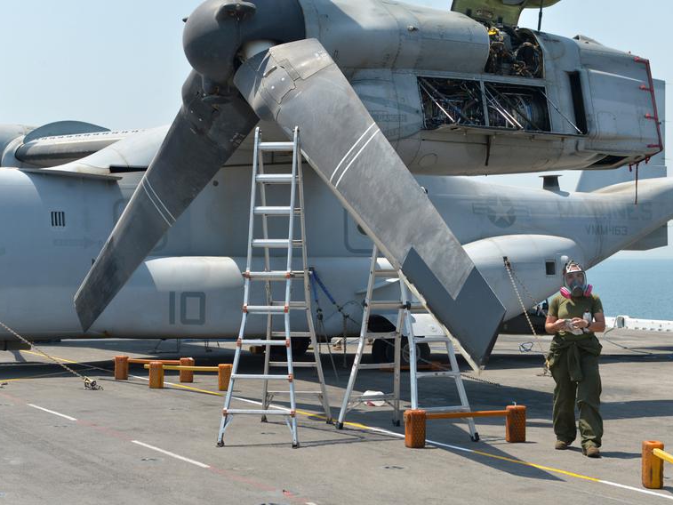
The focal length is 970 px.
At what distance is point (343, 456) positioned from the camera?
9967mm

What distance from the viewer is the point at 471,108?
14867mm

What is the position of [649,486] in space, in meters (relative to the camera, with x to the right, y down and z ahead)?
(2.81, 2.10, 8.74)

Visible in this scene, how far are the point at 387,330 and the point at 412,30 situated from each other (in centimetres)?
754

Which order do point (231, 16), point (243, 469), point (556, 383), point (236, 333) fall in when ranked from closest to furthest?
1. point (243, 469)
2. point (556, 383)
3. point (231, 16)
4. point (236, 333)

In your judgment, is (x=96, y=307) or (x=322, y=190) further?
(x=322, y=190)

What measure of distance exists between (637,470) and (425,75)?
23.4 feet

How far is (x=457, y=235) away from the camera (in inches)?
818

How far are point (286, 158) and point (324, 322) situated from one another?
10.8 feet

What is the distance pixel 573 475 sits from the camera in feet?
30.5

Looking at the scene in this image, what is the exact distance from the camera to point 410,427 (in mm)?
10424

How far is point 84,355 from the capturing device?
22.4m

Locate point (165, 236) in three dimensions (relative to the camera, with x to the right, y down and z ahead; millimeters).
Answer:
(-3285, -299, 18496)

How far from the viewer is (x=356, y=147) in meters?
11.0

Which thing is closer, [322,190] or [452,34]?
[452,34]

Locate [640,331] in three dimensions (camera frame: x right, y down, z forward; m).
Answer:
(10.55, 2.73, 33.80)

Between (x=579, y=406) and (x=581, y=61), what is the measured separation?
288 inches

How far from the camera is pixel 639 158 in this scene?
1655 cm

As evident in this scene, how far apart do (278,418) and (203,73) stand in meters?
4.84

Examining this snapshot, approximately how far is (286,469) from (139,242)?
6699 mm

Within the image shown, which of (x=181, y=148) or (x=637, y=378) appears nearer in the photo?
(x=181, y=148)

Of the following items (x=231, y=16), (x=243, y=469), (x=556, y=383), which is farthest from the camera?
(x=231, y=16)

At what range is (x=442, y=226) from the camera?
33.3 ft
